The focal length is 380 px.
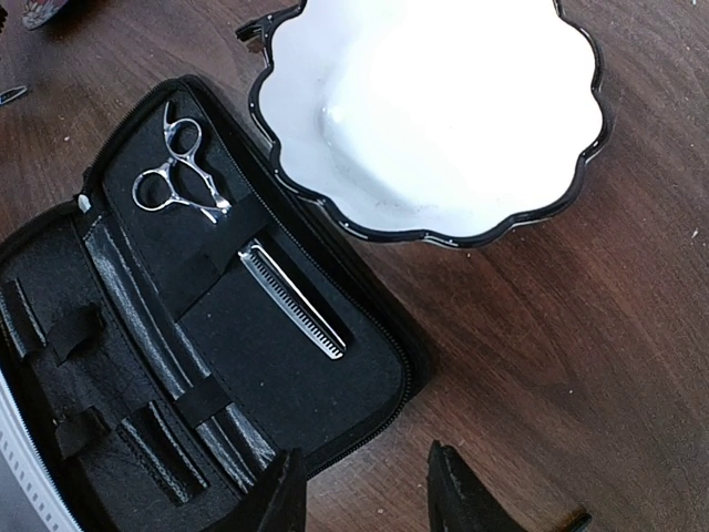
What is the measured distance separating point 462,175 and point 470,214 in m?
0.02

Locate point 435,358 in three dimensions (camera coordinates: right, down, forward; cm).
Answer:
(3.4, 4.2, 16.1)

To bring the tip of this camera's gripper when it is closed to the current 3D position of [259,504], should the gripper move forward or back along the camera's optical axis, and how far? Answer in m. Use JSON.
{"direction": "back", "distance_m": 0.028}

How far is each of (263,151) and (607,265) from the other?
0.581ft

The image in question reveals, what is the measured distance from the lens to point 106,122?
0.20 m

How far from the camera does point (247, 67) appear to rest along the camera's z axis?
18.7cm

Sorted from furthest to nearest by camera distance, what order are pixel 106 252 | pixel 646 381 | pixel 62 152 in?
pixel 62 152
pixel 106 252
pixel 646 381

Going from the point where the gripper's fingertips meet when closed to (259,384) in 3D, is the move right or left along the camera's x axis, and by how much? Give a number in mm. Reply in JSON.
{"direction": "left", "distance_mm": 49}

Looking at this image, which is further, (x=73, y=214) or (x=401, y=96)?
(x=73, y=214)

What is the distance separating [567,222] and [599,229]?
0.69 inches

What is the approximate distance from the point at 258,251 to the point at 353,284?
0.149ft

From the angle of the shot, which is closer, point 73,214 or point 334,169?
point 334,169

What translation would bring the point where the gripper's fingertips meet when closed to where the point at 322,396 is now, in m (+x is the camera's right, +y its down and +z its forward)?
(-0.018, 0.005, 0.069)

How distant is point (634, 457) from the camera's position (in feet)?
0.46

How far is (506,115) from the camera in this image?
0.15 metres

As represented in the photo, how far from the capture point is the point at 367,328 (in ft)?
0.52

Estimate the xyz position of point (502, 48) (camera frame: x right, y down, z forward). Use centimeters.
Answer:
(6.8, -10.2, 15.0)

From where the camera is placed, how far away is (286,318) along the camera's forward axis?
0.17 m

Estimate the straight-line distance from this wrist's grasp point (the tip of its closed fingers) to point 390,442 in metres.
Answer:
0.08

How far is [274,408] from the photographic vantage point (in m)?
0.17

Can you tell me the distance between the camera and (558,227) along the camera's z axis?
155 millimetres

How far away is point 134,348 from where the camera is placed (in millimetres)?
175

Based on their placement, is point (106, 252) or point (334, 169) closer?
point (334, 169)

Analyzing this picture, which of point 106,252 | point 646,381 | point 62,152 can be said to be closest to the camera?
point 646,381

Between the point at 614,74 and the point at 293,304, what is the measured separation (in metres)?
0.20

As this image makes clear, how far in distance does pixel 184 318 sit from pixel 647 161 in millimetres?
250

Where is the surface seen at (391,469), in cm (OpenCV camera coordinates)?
(1.5, 9.8, 16.1)
